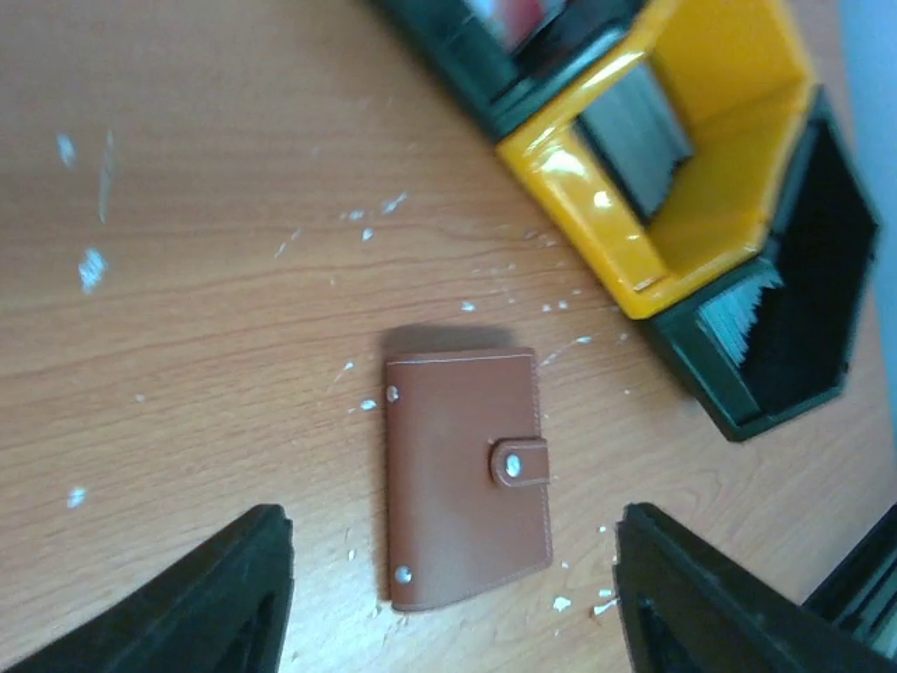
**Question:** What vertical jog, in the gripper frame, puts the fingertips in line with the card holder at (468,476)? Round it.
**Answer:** You'd move 3 in down.

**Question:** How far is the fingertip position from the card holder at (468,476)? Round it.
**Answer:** It's 6 in.

